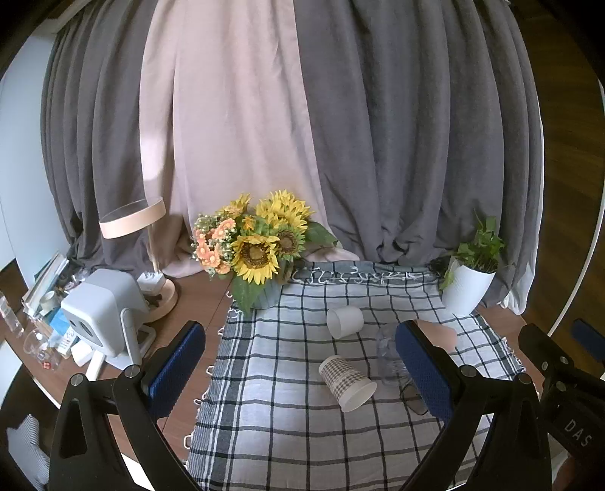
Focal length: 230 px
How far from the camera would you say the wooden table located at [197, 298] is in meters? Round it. about 0.60 metres
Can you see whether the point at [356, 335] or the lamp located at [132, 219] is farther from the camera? the point at [356, 335]
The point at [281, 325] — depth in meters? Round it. about 0.52 metres
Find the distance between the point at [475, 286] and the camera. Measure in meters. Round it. about 0.46 metres
